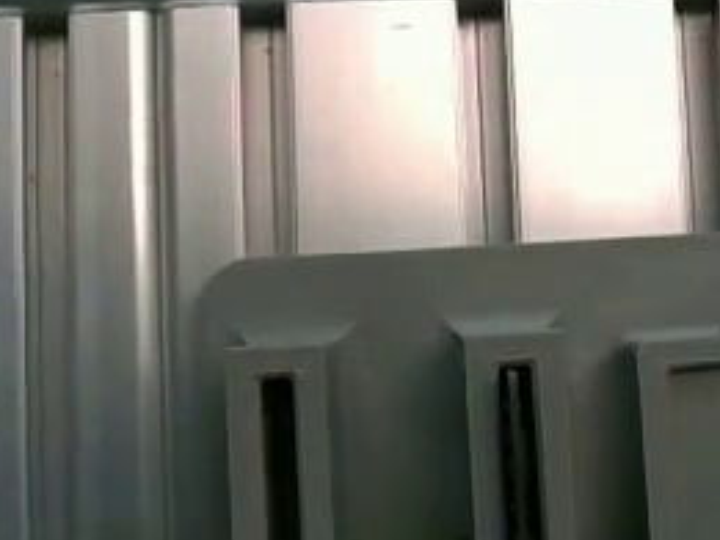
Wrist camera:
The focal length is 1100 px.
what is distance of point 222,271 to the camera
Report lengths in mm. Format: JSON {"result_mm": 191}
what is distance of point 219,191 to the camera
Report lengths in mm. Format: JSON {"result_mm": 197}
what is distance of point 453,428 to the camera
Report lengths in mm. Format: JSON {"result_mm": 188}
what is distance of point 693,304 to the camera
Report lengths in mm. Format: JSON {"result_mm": 186}
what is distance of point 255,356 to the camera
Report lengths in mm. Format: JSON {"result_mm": 168}
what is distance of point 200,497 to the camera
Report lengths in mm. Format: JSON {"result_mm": 194}
